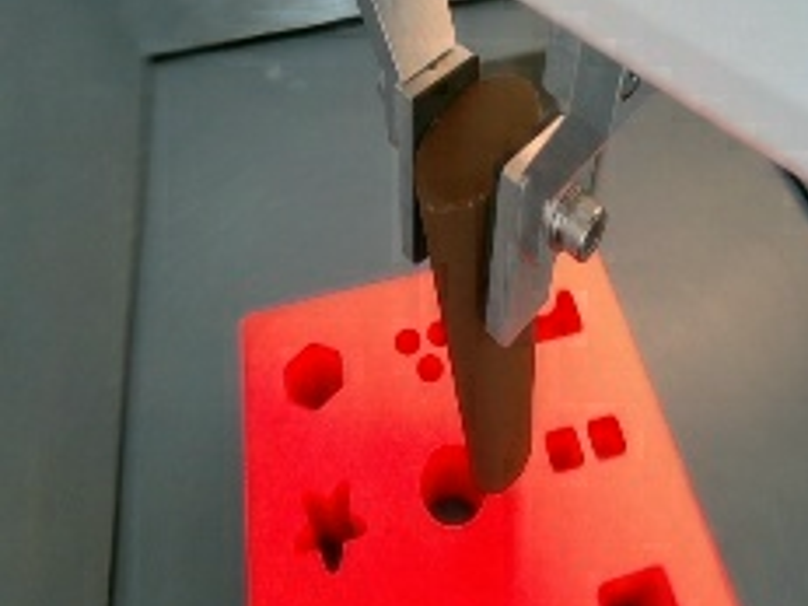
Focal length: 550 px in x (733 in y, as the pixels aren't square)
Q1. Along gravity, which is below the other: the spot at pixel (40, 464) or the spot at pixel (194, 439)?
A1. the spot at pixel (194, 439)

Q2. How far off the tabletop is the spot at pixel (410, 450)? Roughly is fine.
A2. 5 centimetres

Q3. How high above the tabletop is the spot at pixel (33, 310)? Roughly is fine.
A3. 5 centimetres

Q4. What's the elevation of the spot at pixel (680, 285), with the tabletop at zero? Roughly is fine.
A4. 0 centimetres

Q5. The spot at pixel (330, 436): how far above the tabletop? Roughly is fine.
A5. 5 centimetres

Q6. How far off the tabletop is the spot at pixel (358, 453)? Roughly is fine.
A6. 5 centimetres

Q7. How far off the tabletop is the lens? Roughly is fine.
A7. 31 centimetres

